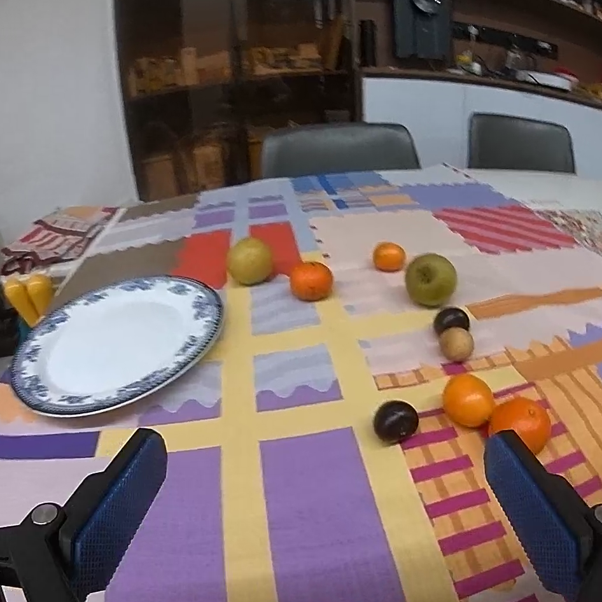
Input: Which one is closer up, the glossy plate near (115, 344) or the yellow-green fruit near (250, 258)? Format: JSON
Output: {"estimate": "glossy plate"}
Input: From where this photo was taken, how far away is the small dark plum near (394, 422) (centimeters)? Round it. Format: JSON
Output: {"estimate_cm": 23}
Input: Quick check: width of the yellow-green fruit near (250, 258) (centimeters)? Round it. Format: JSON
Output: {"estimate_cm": 5}
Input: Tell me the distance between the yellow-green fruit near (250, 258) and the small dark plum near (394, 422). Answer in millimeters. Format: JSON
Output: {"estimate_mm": 232}
